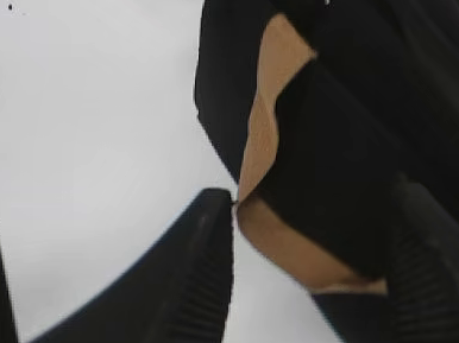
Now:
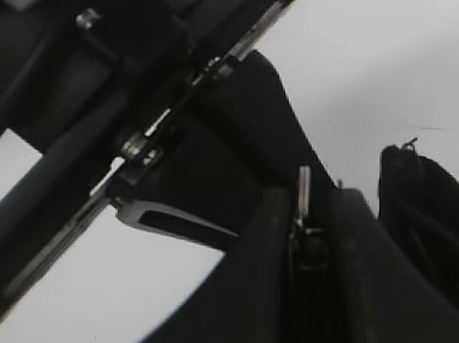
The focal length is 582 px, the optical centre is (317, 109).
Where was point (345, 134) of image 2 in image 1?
out of view
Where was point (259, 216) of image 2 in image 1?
on the gripper
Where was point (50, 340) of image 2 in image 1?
[66, 46]
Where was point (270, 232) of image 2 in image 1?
on the gripper
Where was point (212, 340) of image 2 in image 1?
on the gripper
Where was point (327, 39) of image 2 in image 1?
out of view
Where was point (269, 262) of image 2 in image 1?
on the gripper
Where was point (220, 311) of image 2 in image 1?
on the gripper
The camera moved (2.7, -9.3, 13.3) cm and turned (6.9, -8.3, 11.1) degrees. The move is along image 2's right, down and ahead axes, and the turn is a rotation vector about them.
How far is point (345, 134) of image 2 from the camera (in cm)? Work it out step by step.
Match in image 1: out of view, so can't triangulate
Depth ≈ 35.5 cm
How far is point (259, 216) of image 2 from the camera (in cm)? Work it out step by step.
Match in image 1: it moves with the camera, so can't triangulate
Depth ≈ 10.3 cm
